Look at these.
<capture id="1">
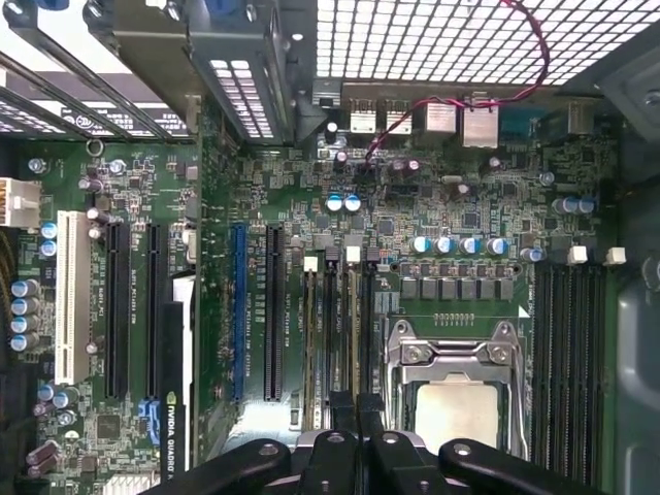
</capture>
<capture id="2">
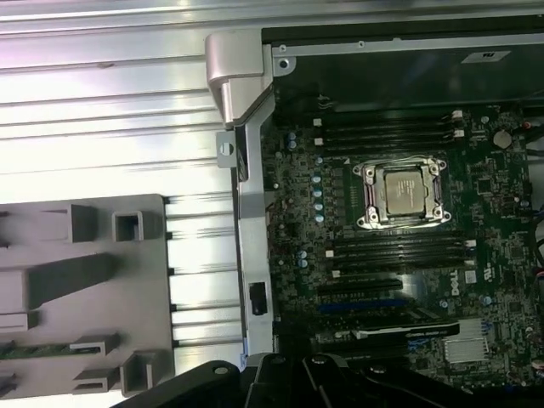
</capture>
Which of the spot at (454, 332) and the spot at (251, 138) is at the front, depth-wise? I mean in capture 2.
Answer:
spot at (251, 138)
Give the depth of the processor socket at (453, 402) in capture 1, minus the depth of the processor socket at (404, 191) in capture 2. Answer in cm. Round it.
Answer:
-14
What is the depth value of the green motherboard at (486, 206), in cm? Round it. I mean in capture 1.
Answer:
22
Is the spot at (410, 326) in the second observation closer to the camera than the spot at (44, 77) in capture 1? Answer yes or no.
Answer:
no
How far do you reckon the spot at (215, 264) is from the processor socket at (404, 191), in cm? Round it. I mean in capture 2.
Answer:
22
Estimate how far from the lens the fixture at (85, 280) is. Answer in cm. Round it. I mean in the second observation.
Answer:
32
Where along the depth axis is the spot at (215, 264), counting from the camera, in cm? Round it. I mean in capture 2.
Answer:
37
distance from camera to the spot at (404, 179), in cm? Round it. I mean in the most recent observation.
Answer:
35
